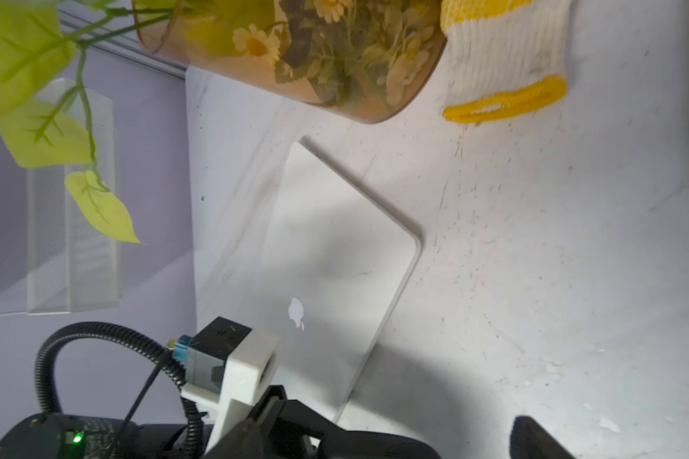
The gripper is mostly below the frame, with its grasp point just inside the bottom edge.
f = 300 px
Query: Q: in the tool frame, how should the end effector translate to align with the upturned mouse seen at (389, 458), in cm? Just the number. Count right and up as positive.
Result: (+0.4, -9.8)
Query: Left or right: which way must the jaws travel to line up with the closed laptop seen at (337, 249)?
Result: left
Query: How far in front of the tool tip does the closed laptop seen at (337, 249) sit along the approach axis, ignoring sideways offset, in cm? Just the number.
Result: 21.3
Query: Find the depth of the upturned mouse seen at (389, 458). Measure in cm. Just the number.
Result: 18.8
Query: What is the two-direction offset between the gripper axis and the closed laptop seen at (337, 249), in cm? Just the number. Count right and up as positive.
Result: (-4.6, -3.8)
